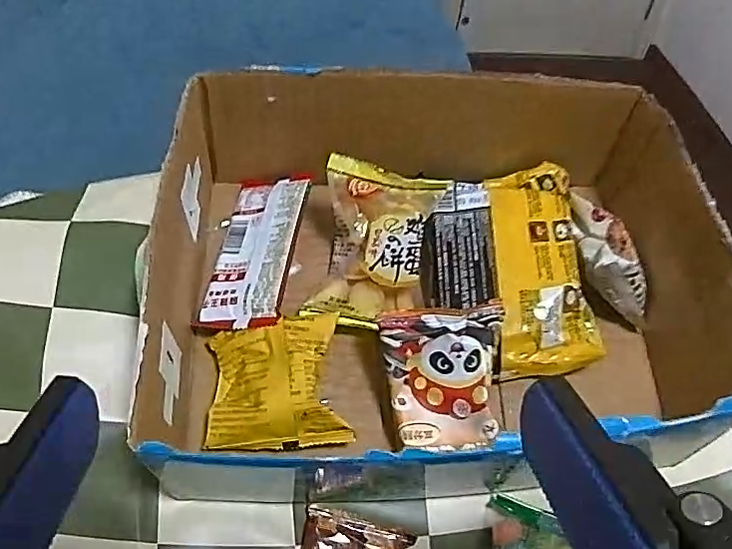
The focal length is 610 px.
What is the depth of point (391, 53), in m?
1.162
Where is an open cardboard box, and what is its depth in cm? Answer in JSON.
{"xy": [692, 255], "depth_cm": 34.4}
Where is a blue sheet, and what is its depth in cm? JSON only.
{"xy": [154, 55], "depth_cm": 114.0}
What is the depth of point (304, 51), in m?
1.154
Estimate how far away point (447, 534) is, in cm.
30.5
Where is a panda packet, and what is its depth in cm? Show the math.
Location: (443, 379)
Endpoints: (385, 383), (494, 377)
Size in pixels = √((494 − 385)² + (383 − 377)²) = 109 px
True size ≈ 6.2 cm
Depth = focal length × true size ÷ size in pixels = 610 × 6.2 ÷ 109 = 34.7 cm
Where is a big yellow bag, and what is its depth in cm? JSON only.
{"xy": [543, 265], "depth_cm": 36.9}
